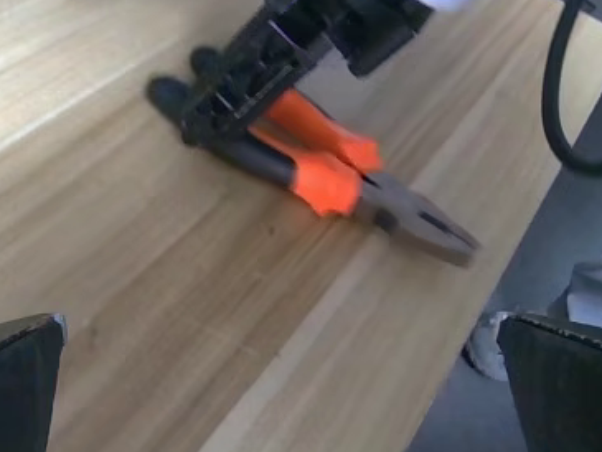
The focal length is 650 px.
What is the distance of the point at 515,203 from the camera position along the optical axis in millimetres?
322

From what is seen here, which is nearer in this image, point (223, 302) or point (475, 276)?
point (223, 302)

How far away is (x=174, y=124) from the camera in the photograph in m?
0.297

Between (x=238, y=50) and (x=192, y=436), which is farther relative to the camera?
(x=238, y=50)

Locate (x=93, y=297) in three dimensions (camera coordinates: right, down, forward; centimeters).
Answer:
(-7.5, 2.6, 22.7)

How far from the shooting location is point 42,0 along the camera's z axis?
12.33 inches

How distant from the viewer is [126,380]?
211mm

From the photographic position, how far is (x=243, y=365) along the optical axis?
227 mm

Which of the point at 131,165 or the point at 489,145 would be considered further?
the point at 489,145

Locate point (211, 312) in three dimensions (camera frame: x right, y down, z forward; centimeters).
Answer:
(-3.3, 3.2, 23.7)

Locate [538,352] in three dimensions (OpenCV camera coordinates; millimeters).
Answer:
(34, 19, 97)

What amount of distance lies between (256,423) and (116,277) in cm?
7.4

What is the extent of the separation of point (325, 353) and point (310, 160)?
0.087m

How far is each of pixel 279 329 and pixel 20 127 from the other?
0.442 ft

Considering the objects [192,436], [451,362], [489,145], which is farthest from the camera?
[489,145]

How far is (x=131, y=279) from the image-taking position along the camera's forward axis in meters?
0.236

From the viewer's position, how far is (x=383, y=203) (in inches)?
11.11

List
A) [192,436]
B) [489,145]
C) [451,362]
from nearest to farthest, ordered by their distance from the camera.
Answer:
[192,436] → [451,362] → [489,145]

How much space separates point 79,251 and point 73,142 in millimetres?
54

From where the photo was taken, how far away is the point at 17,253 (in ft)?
0.750

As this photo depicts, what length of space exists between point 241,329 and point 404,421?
0.067 m

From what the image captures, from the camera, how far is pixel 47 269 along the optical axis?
0.228 meters
